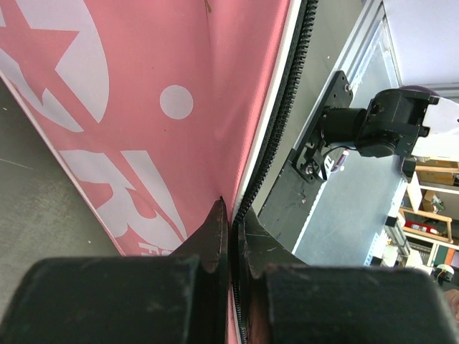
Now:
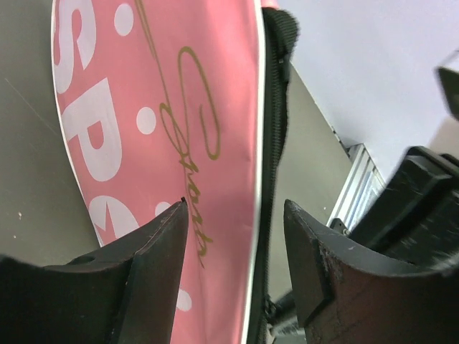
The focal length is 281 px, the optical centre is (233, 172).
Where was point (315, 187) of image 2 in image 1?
[321, 29]
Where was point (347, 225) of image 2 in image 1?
[349, 79]
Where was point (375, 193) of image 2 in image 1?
[380, 49]
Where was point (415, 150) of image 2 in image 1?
moved
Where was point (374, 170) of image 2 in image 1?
[383, 19]
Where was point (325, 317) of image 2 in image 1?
on the gripper
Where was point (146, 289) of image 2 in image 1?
on the gripper
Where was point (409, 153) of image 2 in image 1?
moved
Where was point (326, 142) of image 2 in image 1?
out of view
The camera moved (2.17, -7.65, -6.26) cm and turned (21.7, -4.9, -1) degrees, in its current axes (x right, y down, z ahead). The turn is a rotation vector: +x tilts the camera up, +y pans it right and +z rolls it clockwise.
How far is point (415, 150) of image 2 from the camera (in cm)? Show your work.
Match in image 1: it moved, so can't triangulate
Depth: about 15.3 cm
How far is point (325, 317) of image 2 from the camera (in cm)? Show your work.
Match in image 1: it moves with the camera, so can't triangulate
Depth: about 7.9 cm
